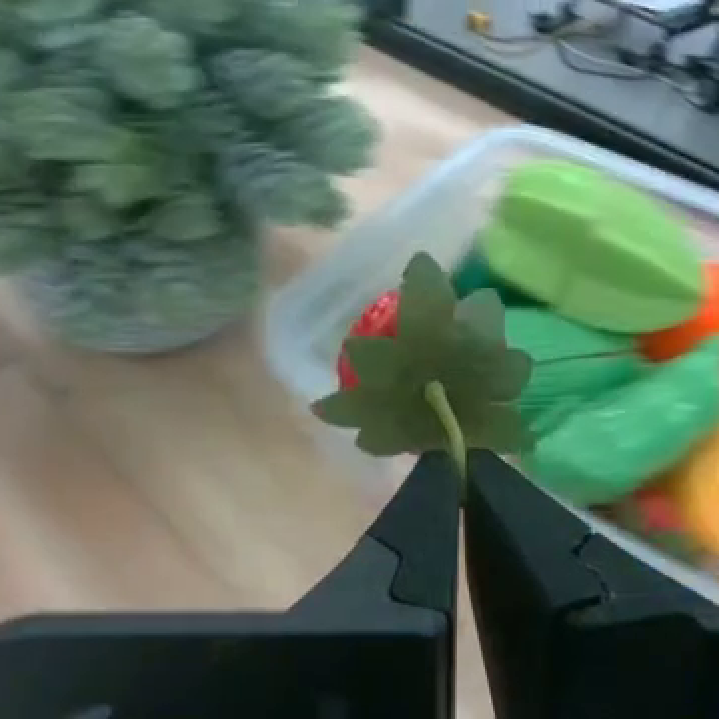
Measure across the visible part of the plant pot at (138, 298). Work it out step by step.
Physical size ≈ 6.6 cm
Edge pixels: (32, 303), (257, 290)
Size in the image = √((257 − 32)² + (303 − 290)²) = 225 px
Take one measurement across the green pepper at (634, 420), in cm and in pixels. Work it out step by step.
Physical size ≈ 2.6 cm
Edge pixels: (621, 391), (658, 473)
Size in the image = √((658 − 621)² + (473 − 391)²) = 90 px
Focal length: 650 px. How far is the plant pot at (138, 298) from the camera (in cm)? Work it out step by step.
Distance from the camera = focal length × physical size / size in the image = 650 × 6.6 / 225 = 19.1 cm
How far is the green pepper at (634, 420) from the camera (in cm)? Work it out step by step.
Distance from the camera = focal length × physical size / size in the image = 650 × 2.6 / 90 = 18.8 cm
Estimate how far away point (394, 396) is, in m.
0.123
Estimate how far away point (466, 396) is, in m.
0.124
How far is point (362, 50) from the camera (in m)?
0.470
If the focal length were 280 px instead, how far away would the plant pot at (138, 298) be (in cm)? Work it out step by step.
Distance from the camera = focal length × physical size / size in the image = 280 × 6.6 / 225 = 8.2 cm
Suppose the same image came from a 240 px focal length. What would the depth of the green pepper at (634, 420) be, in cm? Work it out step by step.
Distance from the camera = focal length × physical size / size in the image = 240 × 2.6 / 90 = 6.9 cm
